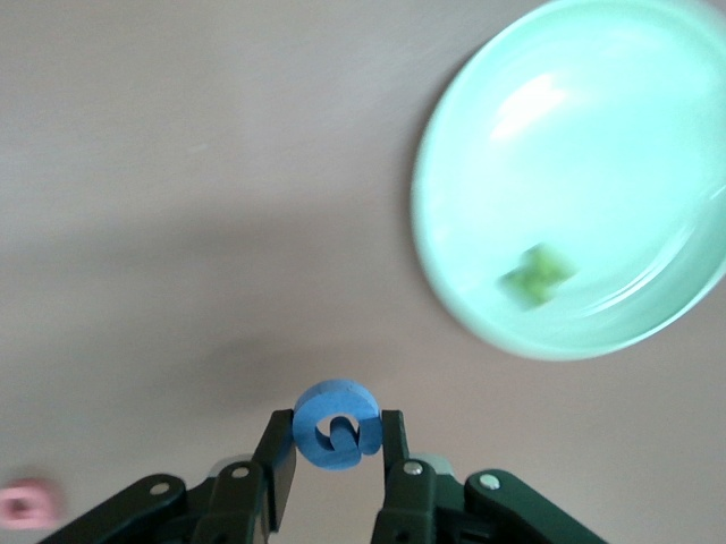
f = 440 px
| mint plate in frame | Yes |
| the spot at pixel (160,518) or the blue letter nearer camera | The spot at pixel (160,518) |
